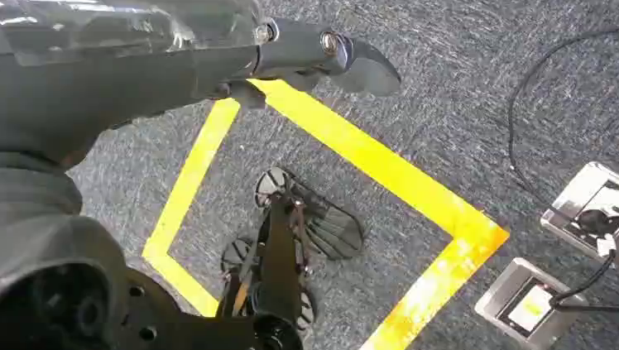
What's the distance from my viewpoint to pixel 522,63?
43.5cm

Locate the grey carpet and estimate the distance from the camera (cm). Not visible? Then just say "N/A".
451,78, 46.1cm

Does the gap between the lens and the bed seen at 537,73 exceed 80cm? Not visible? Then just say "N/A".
N/A

